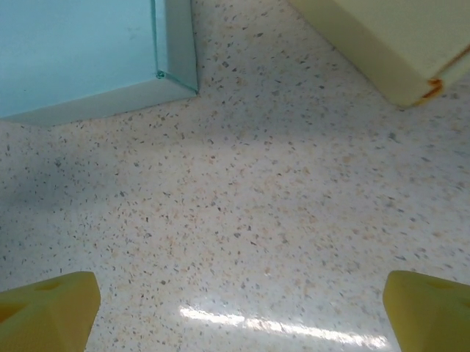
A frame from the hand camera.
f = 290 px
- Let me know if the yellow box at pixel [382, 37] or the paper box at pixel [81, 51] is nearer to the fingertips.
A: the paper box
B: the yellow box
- B
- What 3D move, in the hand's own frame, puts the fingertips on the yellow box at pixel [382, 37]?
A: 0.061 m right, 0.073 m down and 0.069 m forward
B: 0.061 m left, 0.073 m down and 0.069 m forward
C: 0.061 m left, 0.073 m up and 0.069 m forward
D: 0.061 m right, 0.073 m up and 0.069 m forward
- D
